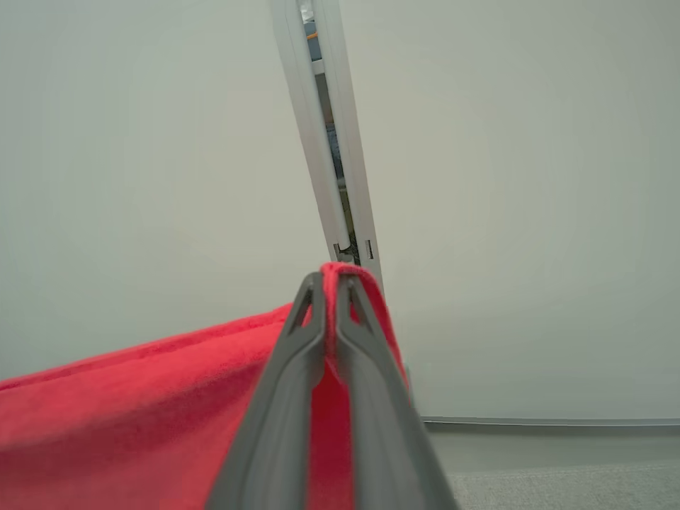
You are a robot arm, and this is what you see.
The point at (117,28) sits 17.4 inches from the camera.
The point at (476,138) sits 18.9 inches from the camera.
The camera is separated from the point at (302,103) by 18.7 inches.
